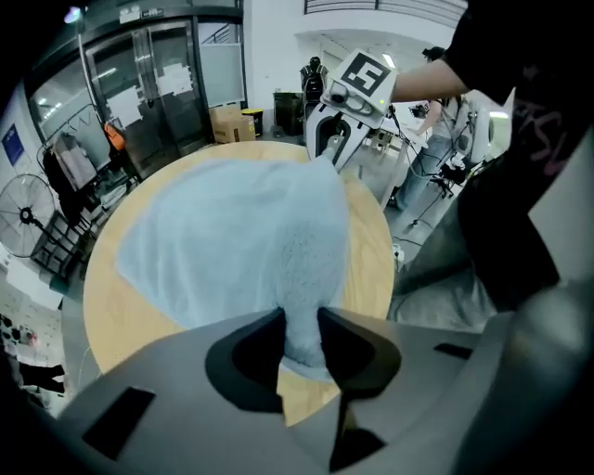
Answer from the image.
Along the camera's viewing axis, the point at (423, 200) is 1459 mm out.
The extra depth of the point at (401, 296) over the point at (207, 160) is 106 mm.
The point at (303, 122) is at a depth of 2338 mm.
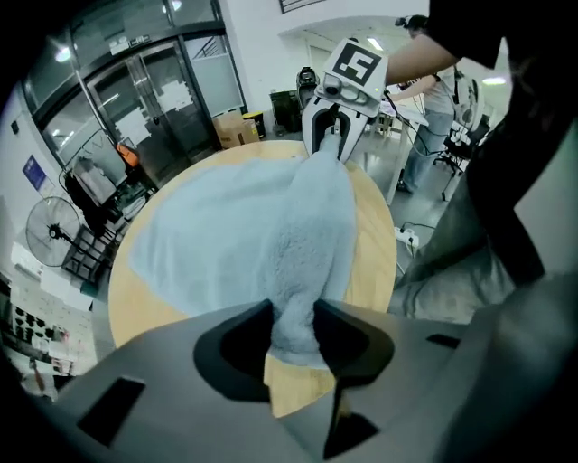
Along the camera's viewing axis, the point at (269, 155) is 322 mm out.
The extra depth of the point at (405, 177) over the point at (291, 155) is 791 mm.
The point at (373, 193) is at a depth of 186 mm.
